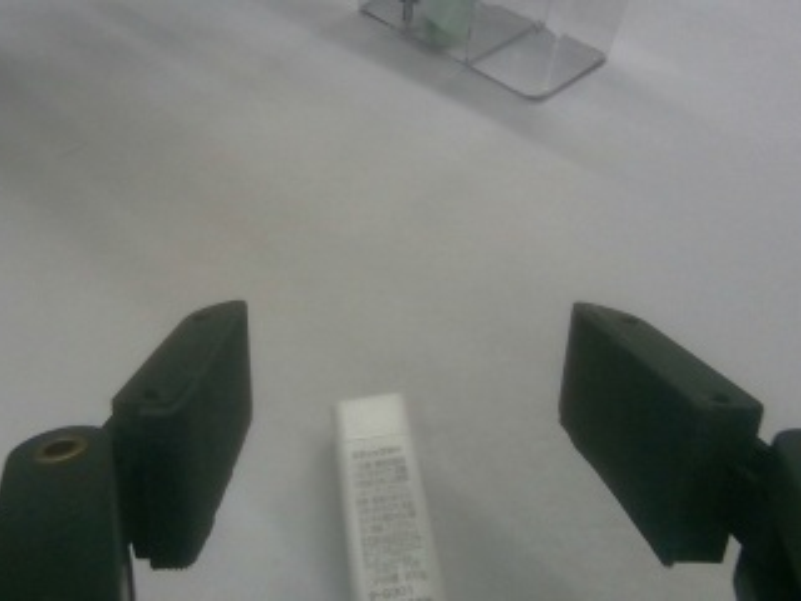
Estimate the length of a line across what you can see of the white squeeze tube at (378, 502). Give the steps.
Actual size ≈ 1.9 cm
Opposite edges: (343, 507), (425, 496)
Size in the image = √((425 - 343)² + (507 - 496)²) = 83 px
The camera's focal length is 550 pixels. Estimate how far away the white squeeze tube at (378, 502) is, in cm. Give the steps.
Distance from the camera = focal length × actual size / size in the image = 550 × 1.9 / 83 = 12.6 cm
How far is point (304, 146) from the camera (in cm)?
23.4
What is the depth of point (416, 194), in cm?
21.4
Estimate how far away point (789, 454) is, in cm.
6.3
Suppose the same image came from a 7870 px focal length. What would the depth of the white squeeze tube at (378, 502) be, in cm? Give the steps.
Distance from the camera = focal length × actual size / size in the image = 7870 × 1.9 / 83 = 180.2 cm
